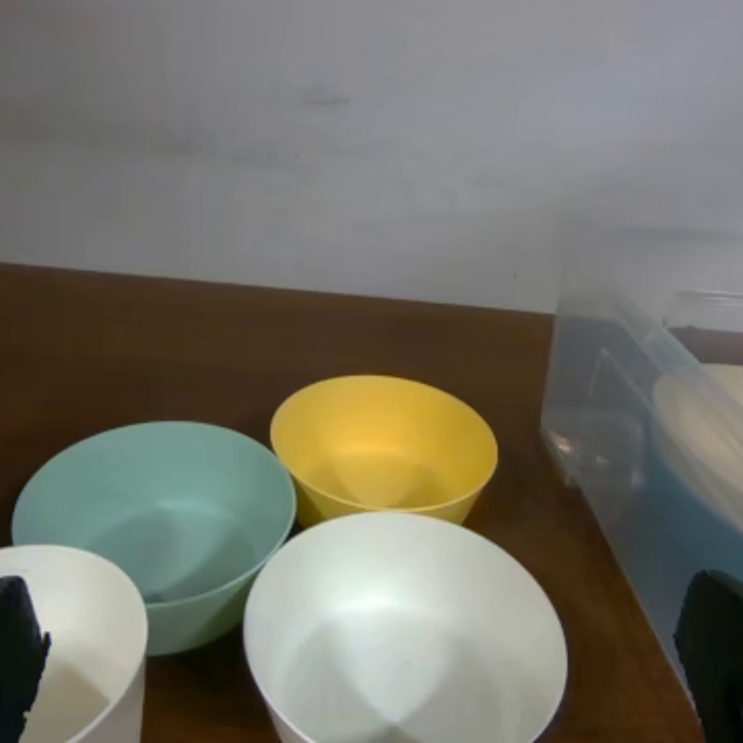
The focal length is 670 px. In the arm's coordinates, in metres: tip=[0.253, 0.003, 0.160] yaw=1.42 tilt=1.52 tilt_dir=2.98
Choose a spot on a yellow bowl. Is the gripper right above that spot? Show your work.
Yellow bowl: pixel (386, 446)
Spot straight below the gripper: below the image
Gap right in the image ≈ 0.028 m
Gap up in the image ≈ 0.269 m
Image right, in the arm's axes = (cos(yaw), sin(yaw)) = (cos(1.42), sin(1.42)) = (0.150, 0.989)
Image up, in the arm's axes = (-sin(yaw), cos(yaw)) = (-0.989, 0.150)
Move = gap right · image right + gap up · image up = 0.028 · (0.150, 0.989) + 0.269 · (-0.989, 0.150) = (-0.262, 0.068) m
Target = tip + move = (0.253, 0.003) + (-0.262, 0.068) = (-0.009, 0.071) m
Length of the move = √((-0.262)² + 0.068²) = 0.271 m
Lined up (within 0.02 m)? 0.271 ≥ 0.02, so no
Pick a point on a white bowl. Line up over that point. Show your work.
White bowl: pixel (409, 647)
Spot straight below the gripper: below the image
Gap right in the image ≈ 0.035 m
Gap up in the image ≈ 0.127 m
Image right, in the arm's axes = (cos(yaw), sin(yaw)) = (cos(1.42), sin(1.42)) = (0.150, 0.989)
Image up, in the arm's axes = (-sin(yaw), cos(yaw)) = (-0.989, 0.150)
Move = gap right · image right + gap up · image up = 0.035 · (0.150, 0.989) + 0.127 · (-0.989, 0.150) = (-0.120, 0.054) m
Target = tip + move = (0.253, 0.003) + (-0.120, 0.054) = (0.133, 0.057) m
Length of the move = √((-0.120)² + 0.054²) = 0.132 m
Lined up before moving (within 0.02 m)? 0.132 ≥ 0.02, so no
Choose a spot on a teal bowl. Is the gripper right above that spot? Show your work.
Teal bowl: pixel (166, 496)
Spot straight below the gripper: below the image
Gap right in the image ≈ -0.089 m
Gap up in the image ≈ 0.206 m
Image right, in the arm's axes = (cos(yaw), sin(yaw)) = (cos(1.42), sin(1.42)) = (0.150, 0.989)
Image up, in the arm's axes = (-sin(yaw), cos(yaw)) = (-0.989, 0.150)
Move = gap right · image right + gap up · image up = -0.089 · (0.150, 0.989) + 0.206 · (-0.989, 0.150) = (-0.217, -0.057) m
Target = tip + move = (0.253, 0.003) + (-0.217, -0.057) = (0.036, -0.054) m
Length of the move = √((-0.217)² + (-0.057)²) = 0.224 m
Lined up (within 0.02 m)? 0.224 ≥ 0.02, so no
